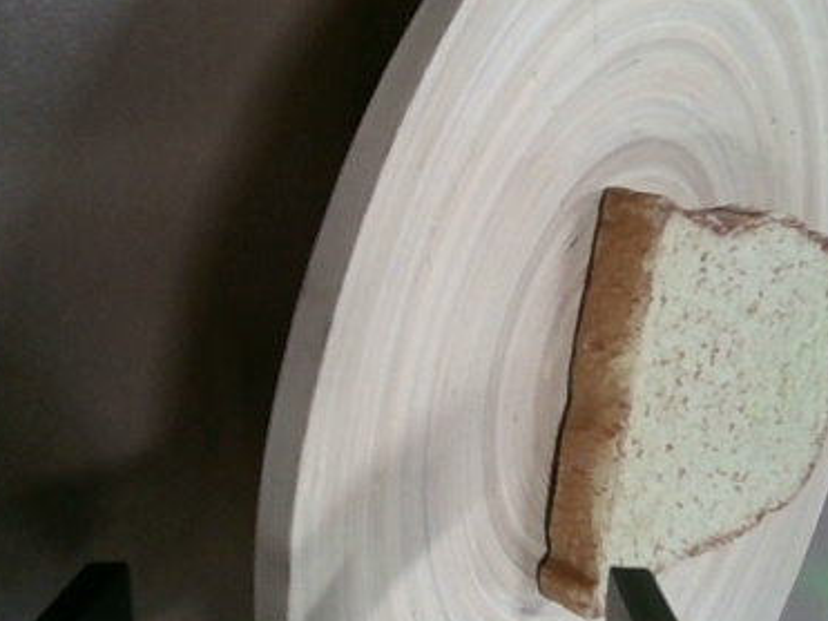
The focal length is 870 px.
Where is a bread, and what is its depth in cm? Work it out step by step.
Position in the image: (710, 336)
Opposite edges: (673, 564), (731, 209)
Span in pixels = sqrt((731 - 673)**2 + (564 - 209)**2) = 360 px
Actual span ~ 11.0 cm
Distance = focal length * actual span / span in pixels = 870 * 11.0 / 360 = 26.6 cm
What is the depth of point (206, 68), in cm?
15.2
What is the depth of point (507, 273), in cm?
20.3
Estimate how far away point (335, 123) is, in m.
0.178
